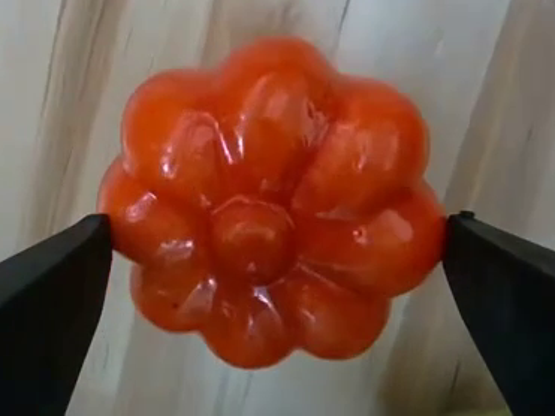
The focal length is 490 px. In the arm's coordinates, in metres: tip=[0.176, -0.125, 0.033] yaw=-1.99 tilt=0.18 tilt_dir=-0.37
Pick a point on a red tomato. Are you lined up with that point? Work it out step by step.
Red tomato: pixel (268, 201)
Going straight down, the gripper lands at: (279, 236)
Error right in the image ~ -0.004 m
Error up in the image ~ 0.010 m
Image right, in the arm's axes = (cos(yaw), sin(yaw)) = (cos(-1.99), sin(-1.99)) = (-0.407, -0.913)
Image up, in the arm's axes = (-sin(yaw), cos(yaw)) = (0.913, -0.407)
Move = error right * image right + error up * image up = -0.004 * (-0.407, -0.913) + 0.010 * (0.913, -0.407) = (0.011, 0.000) m
Goal = tip + move = (0.176, -0.125) + (0.011, 0.000) = (0.187, -0.125) m
Length of the move = sqrt(0.011**2 + 0.000**2) = 0.011 m
Lined up (within 0.02 m)? 0.011 < 0.02, so yes
